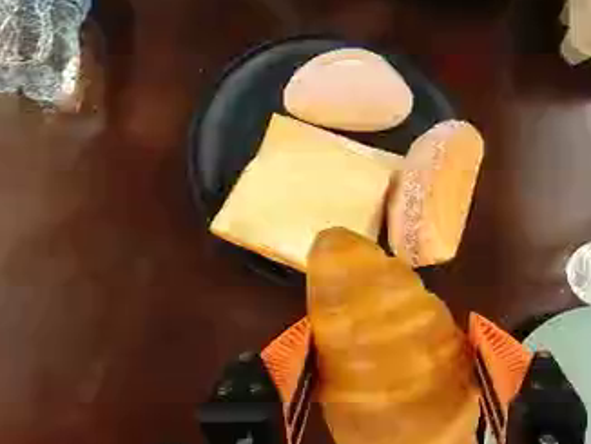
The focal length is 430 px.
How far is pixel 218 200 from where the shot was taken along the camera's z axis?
0.375m

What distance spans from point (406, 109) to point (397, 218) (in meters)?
0.109

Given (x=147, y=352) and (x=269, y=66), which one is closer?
(x=147, y=352)

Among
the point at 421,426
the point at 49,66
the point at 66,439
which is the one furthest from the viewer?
the point at 49,66

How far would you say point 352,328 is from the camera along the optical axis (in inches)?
6.21

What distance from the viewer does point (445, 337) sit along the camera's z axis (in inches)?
6.21

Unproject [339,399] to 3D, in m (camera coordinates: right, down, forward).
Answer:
(0.016, 0.065, 0.156)

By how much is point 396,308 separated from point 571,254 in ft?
1.042

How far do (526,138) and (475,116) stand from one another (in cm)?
6.0

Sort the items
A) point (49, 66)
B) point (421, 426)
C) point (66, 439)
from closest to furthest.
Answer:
point (421, 426), point (66, 439), point (49, 66)

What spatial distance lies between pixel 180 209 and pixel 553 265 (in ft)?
1.125

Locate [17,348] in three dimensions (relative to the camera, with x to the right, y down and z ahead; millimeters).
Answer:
(-191, 90, 346)

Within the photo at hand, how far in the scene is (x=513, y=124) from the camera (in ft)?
1.388

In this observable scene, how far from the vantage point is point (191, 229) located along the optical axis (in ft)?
1.237

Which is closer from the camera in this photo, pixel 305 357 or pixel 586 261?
pixel 305 357

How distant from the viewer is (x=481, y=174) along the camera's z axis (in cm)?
40.4

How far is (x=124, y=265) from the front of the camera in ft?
1.201

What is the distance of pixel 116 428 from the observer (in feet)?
1.086

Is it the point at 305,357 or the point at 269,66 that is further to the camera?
the point at 269,66

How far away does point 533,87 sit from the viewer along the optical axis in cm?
43.8

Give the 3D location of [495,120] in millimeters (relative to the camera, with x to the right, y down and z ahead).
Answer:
(206, -107, 424)

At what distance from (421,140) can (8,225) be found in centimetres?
32.2

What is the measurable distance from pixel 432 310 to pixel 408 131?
0.283m
